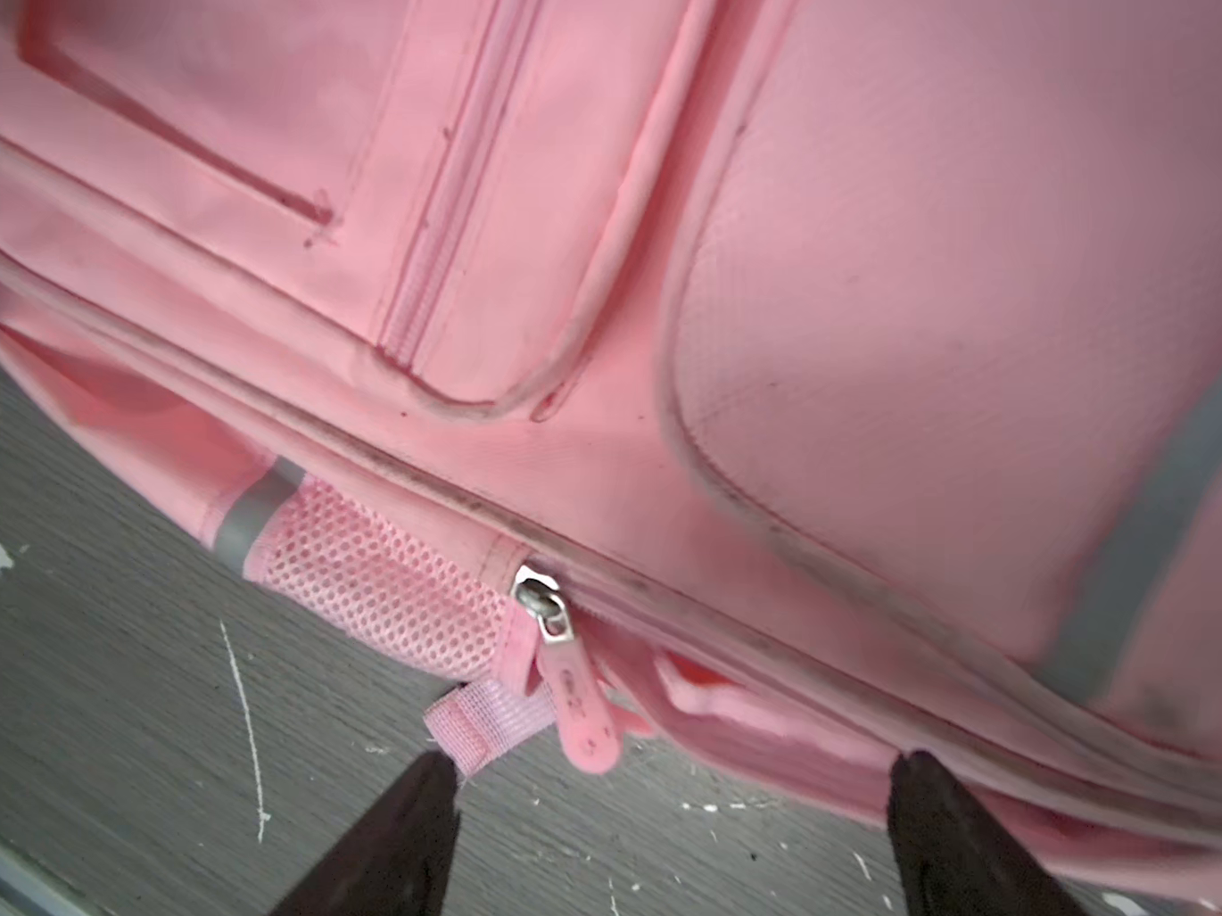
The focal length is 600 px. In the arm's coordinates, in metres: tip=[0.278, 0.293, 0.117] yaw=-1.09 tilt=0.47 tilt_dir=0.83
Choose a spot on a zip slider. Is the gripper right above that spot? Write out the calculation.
Zip slider: at (588, 731)
Where the gripper would land: (705, 674)
Gap right in the picture ≈ -0.025 m
Gap up in the picture ≈ -0.012 m
Picture right, in the arm's axes = (cos(yaw), sin(yaw)) = (cos(-1.09), sin(-1.09)) = (0.462, -0.887)
Picture up, in the arm's axes = (-sin(yaw), cos(yaw)) = (0.887, 0.462)
Move = gap right · picture right + gap up · picture up = -0.025 · (0.462, -0.887) + (-0.012) · (0.887, 0.462) = (-0.022, 0.017) m
Target = tip + move = (0.278, 0.293) + (-0.022, 0.017) = (0.256, 0.310) m
Distance to move = √((-0.022)² + 0.017²) = 0.028 m
Lined up (within 0.02 m)? 0.028 ≥ 0.02, so no
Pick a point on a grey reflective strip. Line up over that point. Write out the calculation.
Grey reflective strip: at (1194, 449)
Where the gripper would land: (705, 674)
Gap right in the picture ≈ 0.085 m
Gap up in the picture ≈ 0.048 m
Picture right, in the arm's axes = (cos(yaw), sin(yaw)) = (cos(-1.09), sin(-1.09)) = (0.462, -0.887)
Picture up, in the arm's axes = (-sin(yaw), cos(yaw)) = (0.887, 0.462)
Move = gap right · picture right + gap up · picture up = 0.085 · (0.462, -0.887) + 0.048 · (0.887, 0.462) = (0.082, -0.053) m
Target = tip + move = (0.278, 0.293) + (0.082, -0.053) = (0.360, 0.240) m
Distance to move = √(0.082² + (-0.053)²) = 0.098 m
Already lined up (within 0.02 m)? 0.098 ≥ 0.02, so no
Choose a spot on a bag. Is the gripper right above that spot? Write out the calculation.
Bag: at (838, 334)
Where the gripper would land: (705, 674)
Gap right in the picture ≈ 0.026 m
Gap up in the picture ≈ 0.068 m
Picture right, in the arm's axes = (cos(yaw), sin(yaw)) = (cos(-1.09), sin(-1.09)) = (0.462, -0.887)
Picture up, in the arm's axes = (-sin(yaw), cos(yaw)) = (0.887, 0.462)
Move = gap right · picture right + gap up · picture up = 0.026 · (0.462, -0.887) + 0.068 · (0.887, 0.462) = (0.072, 0.008) m
Target = tip + move = (0.278, 0.293) + (0.072, 0.008) = (0.350, 0.301) m
Distance to move = √(0.072² + 0.008²) = 0.072 m
Lined up (within 0.02 m)? 0.072 ≥ 0.02, so no
